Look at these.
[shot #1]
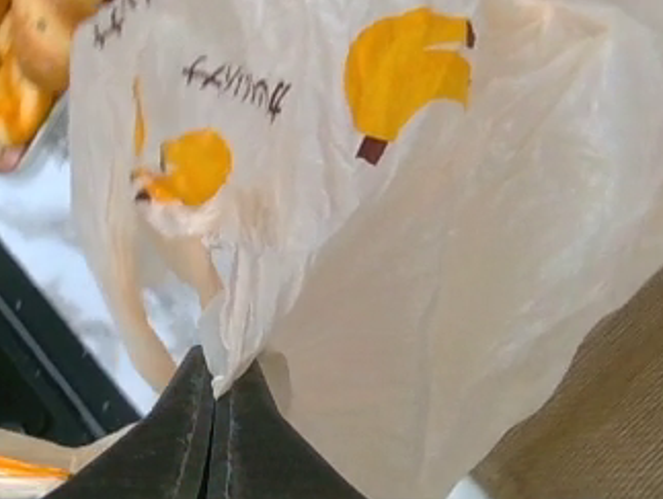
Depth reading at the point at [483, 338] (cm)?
17.2

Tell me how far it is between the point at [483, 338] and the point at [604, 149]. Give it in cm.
4.6

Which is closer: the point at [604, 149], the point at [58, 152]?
point at [604, 149]

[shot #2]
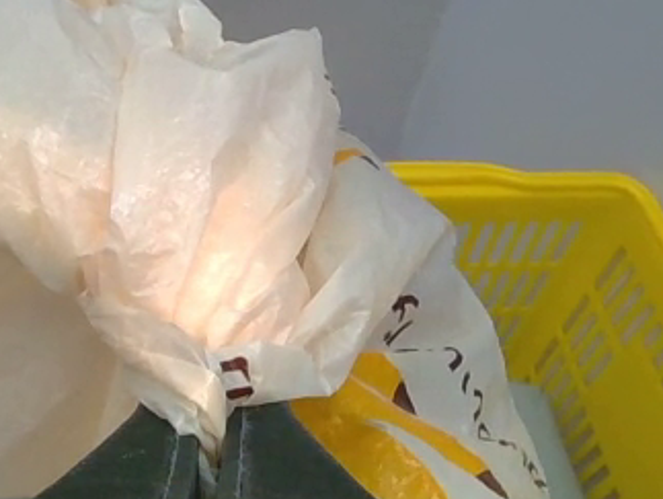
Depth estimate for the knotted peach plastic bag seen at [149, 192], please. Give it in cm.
12.7

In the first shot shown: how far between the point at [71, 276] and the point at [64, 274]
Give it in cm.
0.5

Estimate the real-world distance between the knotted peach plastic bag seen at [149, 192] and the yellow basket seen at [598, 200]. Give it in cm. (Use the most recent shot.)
46.0

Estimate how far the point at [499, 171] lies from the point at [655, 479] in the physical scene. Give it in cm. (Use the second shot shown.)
21.5

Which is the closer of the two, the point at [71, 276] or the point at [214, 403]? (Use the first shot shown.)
point at [214, 403]

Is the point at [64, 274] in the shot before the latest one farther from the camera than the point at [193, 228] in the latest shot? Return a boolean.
true

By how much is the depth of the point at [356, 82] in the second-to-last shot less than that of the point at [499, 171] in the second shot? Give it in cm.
37.7

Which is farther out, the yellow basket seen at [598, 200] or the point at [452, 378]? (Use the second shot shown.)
yellow basket seen at [598, 200]

